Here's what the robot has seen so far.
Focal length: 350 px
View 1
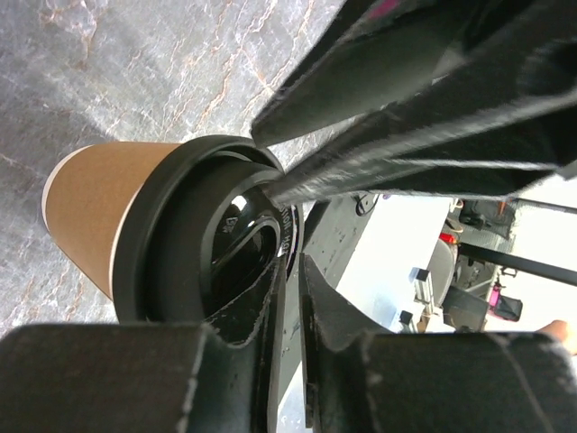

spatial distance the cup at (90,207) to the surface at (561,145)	145mm
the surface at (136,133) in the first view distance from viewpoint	194mm
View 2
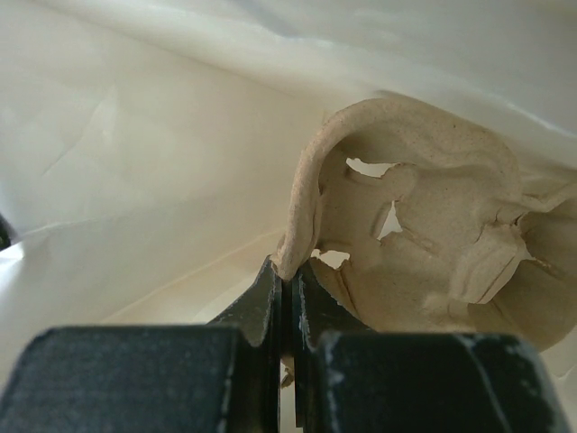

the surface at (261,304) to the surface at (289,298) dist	11mm
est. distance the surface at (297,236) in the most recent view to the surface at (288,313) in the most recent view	31mm
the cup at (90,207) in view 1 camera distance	125mm
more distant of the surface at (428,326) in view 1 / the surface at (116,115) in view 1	the surface at (428,326) in view 1
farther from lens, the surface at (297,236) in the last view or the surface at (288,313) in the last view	the surface at (297,236) in the last view
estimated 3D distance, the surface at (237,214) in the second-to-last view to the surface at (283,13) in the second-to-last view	213mm
